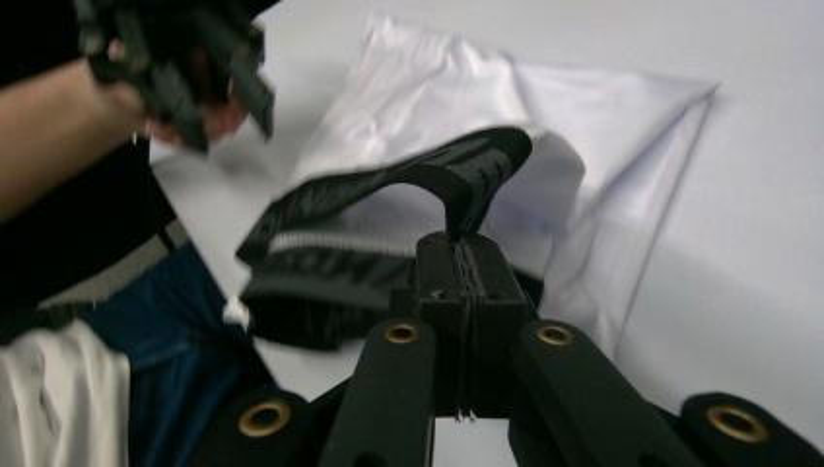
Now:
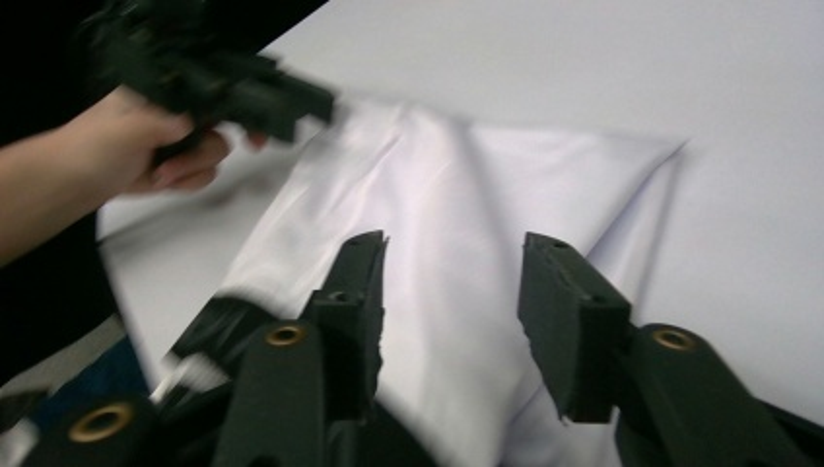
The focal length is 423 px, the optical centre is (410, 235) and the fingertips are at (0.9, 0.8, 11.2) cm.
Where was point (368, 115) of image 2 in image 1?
[417, 46]
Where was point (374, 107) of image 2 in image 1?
[423, 39]
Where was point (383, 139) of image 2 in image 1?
[432, 68]
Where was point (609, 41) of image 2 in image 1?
out of view
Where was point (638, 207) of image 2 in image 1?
[669, 138]
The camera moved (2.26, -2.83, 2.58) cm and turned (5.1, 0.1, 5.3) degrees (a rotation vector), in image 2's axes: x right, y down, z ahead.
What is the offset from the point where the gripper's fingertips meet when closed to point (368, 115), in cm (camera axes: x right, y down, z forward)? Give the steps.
In image 1: (417, 46)
Lens distortion: small
With the camera's turn undone = (417, 46) rotated by (-5.1, -0.1, -5.3) degrees = (401, 90)
Shift in x = 401 - 368 = 33 px
Pixels from centre = 401 - 410 = -9 px
Depth = (focal length * move right - pixels from centre * move ahead) / shift = (423 * 2.26 - (-9) * 2.58) / 33 = (955.98 - (-23.22)) / 33 = 979.2 / 33 = 29.7 cm
Right of the camera = (x - centre x) * depth / focal length = (368 - 410) * 29.7 / 423 = -2.9 cm
Down from the camera = (y - centre y) * depth / focal length = (115 - 235) * 29.7 / 423 = -8.4 cm
From the fingertips = (right, down, depth) - fingertips = (-2.9, -8.4, 29.7) - (0.9, 0.8, 11.2) = (-3.8, -9.2, 18.5) cm
Would closing now pinch that exact spot? no
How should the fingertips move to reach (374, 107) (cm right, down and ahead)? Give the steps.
In image 1: (423, 39)
Lens distortion: small
With the camera's turn undone = (423, 39) rotated by (-5.1, -0.1, -5.3) degrees = (406, 83)
Shift in x = 406 - 374 = 32 px
Pixels from centre = 406 - 410 = -4 px
Depth = (focal length * move right - pixels from centre * move ahead) / shift = (423 * 2.26 - (-4) * 2.58) / 32 = (955.98 - (-10.32)) / 32 = 966.3 / 32 = 30.2 cm
Right of the camera = (x - centre x) * depth / focal length = (374 - 410) * 30.2 / 423 = -2.6 cm
Down from the camera = (y - centre y) * depth / focal length = (107 - 235) * 30.2 / 423 = -9.1 cm
From the fingertips = (right, down, depth) - fingertips = (-2.6, -9.1, 30.2) - (0.9, 0.8, 11.2) = (-3.5, -9.9, 19.0) cm
Would closing now pinch that exact spot? no
